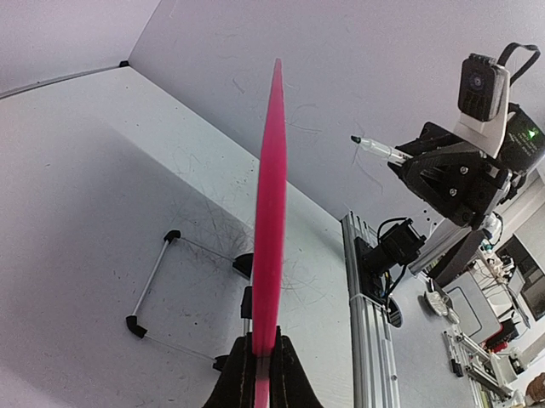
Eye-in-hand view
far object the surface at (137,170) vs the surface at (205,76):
the surface at (205,76)
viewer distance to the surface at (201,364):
266 millimetres
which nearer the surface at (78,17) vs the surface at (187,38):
the surface at (78,17)
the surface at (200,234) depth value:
406 millimetres
